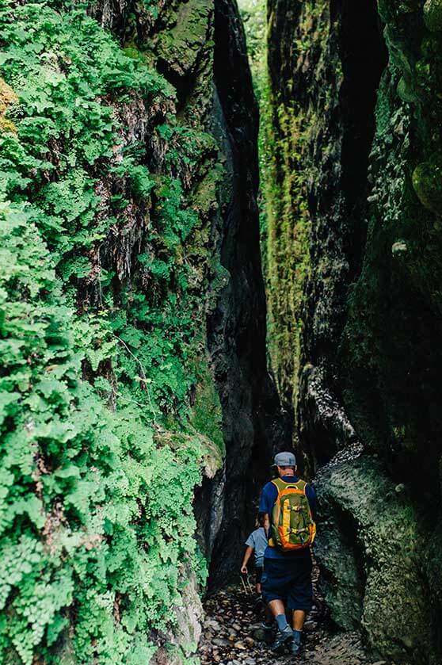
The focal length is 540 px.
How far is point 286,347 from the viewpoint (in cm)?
1480

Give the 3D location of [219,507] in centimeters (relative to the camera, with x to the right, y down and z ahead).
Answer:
(-3, 229, 706)

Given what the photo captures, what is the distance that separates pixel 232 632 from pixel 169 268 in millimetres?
4566

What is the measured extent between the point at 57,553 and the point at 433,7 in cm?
376

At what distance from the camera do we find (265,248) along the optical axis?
15.8 metres

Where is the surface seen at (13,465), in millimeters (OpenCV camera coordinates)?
(-927, 595, 2379)

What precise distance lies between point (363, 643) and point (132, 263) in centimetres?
461

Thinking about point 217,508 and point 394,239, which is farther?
point 217,508

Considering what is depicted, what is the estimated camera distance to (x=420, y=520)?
18.3 feet

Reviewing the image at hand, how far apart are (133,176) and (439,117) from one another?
2.35m

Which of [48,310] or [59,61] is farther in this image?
[59,61]

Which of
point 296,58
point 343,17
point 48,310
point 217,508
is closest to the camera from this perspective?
point 48,310

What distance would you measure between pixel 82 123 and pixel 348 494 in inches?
209

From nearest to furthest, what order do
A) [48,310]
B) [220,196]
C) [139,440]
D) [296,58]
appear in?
[48,310] → [139,440] → [220,196] → [296,58]

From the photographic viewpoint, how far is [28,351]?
2.68 m

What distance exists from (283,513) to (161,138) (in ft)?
14.2

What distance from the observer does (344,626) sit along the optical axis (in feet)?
20.8

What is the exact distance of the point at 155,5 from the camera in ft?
19.7

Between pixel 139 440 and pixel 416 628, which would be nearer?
pixel 139 440

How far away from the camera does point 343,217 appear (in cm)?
1072

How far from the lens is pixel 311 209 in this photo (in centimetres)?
1283

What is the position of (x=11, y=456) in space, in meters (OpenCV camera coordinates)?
(-0.91, 0.54, 2.31)

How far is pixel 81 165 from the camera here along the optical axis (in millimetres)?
4026
